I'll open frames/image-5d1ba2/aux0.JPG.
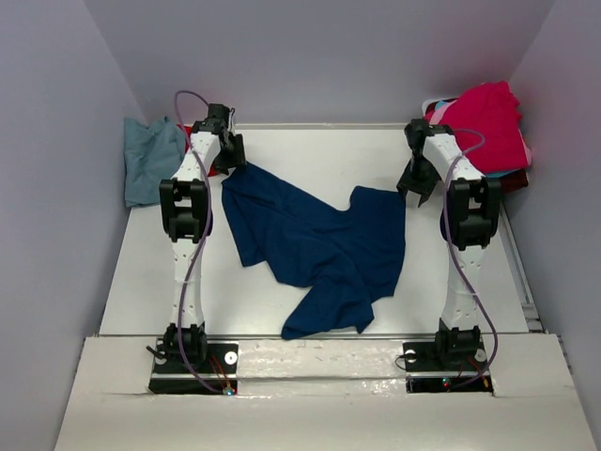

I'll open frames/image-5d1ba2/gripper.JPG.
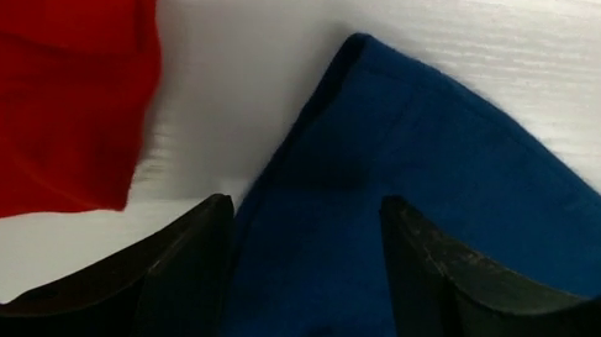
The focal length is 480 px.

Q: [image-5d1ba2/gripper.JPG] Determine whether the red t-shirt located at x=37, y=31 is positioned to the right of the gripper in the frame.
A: no
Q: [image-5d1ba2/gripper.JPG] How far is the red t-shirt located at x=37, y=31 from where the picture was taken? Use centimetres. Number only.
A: 11.0
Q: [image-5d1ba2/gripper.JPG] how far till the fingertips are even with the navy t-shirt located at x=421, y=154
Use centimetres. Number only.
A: 1.5
